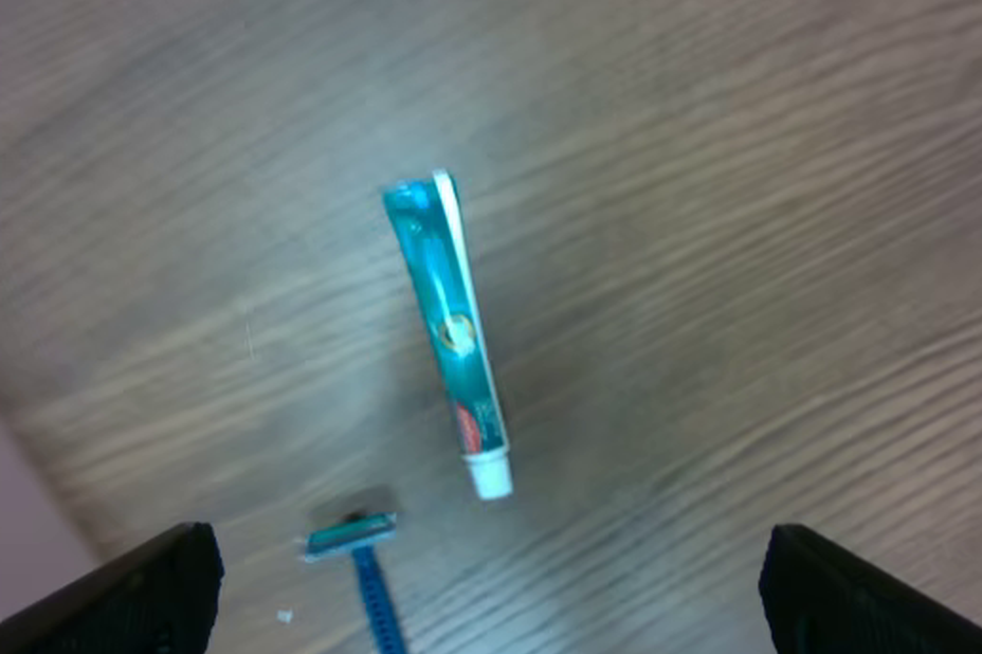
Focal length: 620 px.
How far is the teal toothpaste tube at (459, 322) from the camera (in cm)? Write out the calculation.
True span ≈ 14.7 cm
Endpoints: (415, 180), (511, 488)
Span in the image = √((511 - 415)² + (488 - 180)²) = 323 px
Distance from the camera = focal length × true span / span in the image = 620 × 14.7 / 323 = 28.2 cm
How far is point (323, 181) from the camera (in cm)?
28.1
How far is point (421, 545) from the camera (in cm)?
29.9
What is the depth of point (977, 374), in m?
0.31
